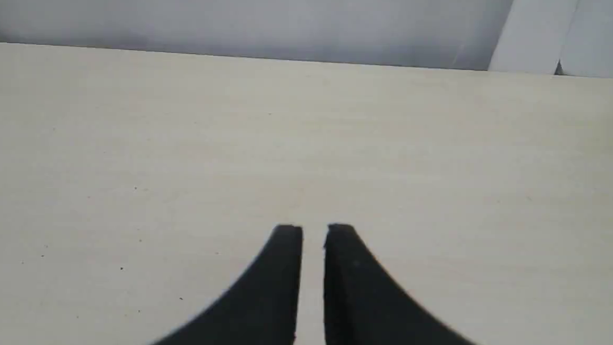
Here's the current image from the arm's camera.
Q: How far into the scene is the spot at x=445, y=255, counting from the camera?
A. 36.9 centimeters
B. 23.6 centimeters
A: A. 36.9 centimeters
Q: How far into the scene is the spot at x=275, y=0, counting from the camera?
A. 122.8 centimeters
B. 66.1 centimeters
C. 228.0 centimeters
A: B. 66.1 centimeters
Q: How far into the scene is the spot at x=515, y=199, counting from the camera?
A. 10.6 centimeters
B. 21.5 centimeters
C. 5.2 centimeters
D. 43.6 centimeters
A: D. 43.6 centimeters
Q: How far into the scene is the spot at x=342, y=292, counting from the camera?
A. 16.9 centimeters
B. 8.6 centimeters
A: B. 8.6 centimeters
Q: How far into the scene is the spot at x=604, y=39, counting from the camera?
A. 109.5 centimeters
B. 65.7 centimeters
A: B. 65.7 centimeters
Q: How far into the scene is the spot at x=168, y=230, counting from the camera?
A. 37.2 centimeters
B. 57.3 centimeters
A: A. 37.2 centimeters
